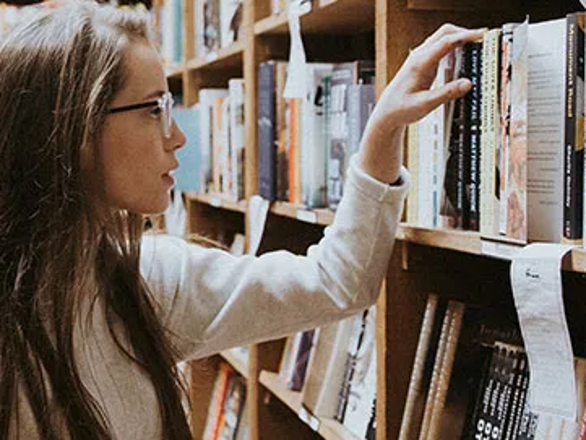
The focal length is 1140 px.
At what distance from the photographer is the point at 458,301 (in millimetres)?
1558

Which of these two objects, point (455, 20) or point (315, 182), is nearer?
point (455, 20)

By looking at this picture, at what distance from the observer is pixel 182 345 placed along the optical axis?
160cm

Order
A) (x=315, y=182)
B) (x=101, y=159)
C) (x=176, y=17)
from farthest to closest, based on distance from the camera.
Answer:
(x=176, y=17) > (x=315, y=182) > (x=101, y=159)

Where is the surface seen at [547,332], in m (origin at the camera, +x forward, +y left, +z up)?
(1.16, -0.24, -0.11)

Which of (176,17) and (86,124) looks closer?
(86,124)

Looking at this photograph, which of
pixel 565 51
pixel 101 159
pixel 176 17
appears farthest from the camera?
pixel 176 17

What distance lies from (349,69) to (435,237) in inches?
22.1

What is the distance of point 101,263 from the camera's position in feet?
4.76

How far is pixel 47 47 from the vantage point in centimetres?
139

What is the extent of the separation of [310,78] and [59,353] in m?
0.89

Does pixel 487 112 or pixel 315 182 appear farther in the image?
pixel 315 182

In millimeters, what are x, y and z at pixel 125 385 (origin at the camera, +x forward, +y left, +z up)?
(1413, 209, -208)

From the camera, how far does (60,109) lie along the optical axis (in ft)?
4.49

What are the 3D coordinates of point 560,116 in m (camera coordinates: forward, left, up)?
(1.22, -0.27, 0.10)

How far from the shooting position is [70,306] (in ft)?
4.46

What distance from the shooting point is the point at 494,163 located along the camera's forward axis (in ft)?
4.42

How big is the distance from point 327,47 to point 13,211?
1.15 metres

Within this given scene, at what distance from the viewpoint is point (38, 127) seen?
138 cm

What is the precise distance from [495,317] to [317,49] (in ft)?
3.45

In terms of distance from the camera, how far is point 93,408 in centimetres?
134

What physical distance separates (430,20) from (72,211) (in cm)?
56

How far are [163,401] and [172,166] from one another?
303mm
